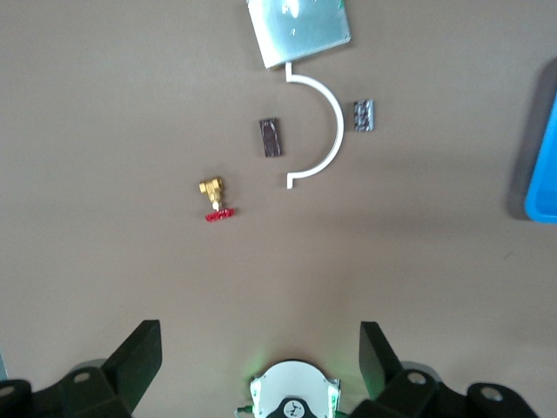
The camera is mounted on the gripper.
The arm's lateral step to align the jaws with the curved white plastic bracket at <310, 82> is 5.5 centimeters right.
The approach-axis offset between the TCP and the curved white plastic bracket at <310, 82> is 37.9 centimeters.
Per the wrist feed, pointing the jaws at the curved white plastic bracket at <310, 82> needs a move up.
